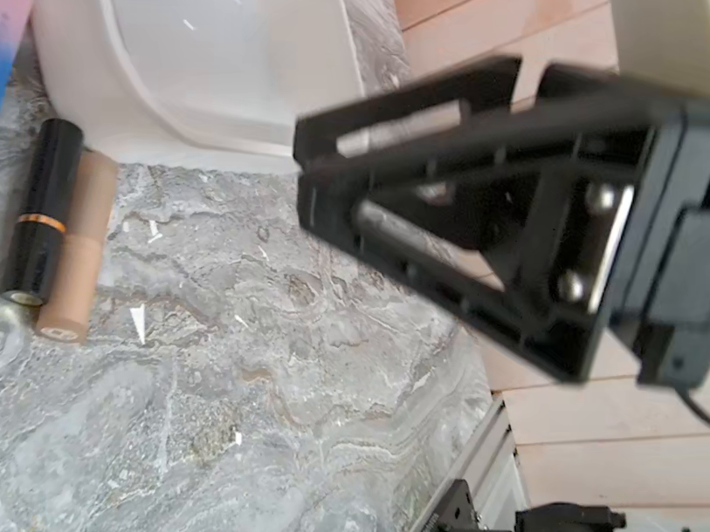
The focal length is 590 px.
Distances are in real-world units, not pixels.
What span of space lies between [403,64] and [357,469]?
0.468 metres

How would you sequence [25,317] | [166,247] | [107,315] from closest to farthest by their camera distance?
[25,317], [107,315], [166,247]

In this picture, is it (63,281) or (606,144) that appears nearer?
(606,144)

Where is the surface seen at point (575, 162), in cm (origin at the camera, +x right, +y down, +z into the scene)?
(4.6, -2.1, 13.8)

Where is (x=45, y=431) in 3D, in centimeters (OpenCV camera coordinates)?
(-12.7, 6.4, 22.5)

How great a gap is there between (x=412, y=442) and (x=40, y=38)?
0.421 meters

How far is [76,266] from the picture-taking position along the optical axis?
0.757 feet

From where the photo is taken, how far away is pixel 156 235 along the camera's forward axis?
0.302 meters

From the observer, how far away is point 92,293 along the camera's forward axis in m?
0.235

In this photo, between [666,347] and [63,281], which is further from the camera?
[63,281]

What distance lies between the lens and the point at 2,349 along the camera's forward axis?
0.214 meters

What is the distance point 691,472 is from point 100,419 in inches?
27.43

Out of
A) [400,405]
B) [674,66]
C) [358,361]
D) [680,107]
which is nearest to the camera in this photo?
[680,107]

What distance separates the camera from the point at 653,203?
5.39 inches

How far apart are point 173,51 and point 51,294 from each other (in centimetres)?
17.4

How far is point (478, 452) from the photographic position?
665 mm

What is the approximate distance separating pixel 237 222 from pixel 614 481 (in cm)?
60.5

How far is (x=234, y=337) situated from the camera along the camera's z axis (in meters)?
0.343

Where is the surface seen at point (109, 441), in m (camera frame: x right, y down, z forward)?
(-0.111, 0.074, 0.252)

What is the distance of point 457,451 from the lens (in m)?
0.618

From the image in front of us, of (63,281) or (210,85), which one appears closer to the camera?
(63,281)

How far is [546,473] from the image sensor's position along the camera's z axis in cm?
79.2

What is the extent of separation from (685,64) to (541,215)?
0.052 m
